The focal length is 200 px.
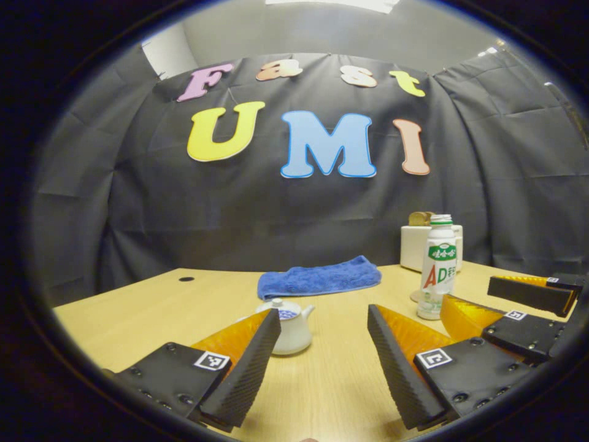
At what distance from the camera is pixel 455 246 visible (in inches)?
8.80

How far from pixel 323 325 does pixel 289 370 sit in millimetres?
135

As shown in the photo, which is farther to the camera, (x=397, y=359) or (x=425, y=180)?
(x=425, y=180)

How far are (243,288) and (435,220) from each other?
1.671ft

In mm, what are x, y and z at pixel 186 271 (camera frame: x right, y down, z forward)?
(-459, 229, 719)

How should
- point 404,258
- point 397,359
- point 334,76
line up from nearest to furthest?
point 397,359, point 404,258, point 334,76

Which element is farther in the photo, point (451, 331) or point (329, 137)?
point (329, 137)

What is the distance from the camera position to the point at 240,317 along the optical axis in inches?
13.62

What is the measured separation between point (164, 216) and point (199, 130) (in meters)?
0.444

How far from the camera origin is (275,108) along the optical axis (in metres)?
0.709

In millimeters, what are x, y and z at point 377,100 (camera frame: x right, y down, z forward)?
(350, -637, 691)

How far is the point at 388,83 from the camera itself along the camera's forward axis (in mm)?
693

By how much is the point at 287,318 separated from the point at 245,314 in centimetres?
18.5

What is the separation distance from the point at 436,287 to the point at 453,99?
114.5 cm

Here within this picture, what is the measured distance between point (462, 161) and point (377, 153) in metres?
0.430

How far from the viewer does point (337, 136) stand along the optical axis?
685 millimetres

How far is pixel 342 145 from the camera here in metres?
0.684

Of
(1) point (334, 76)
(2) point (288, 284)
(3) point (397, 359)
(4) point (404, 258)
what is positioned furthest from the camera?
(1) point (334, 76)

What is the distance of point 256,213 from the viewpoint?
71.0cm

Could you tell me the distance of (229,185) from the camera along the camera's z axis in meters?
0.714

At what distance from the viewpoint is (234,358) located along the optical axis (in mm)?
70

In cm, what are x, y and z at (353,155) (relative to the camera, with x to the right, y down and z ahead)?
(21.2, -28.3, 68.3)

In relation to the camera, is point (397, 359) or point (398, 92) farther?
point (398, 92)
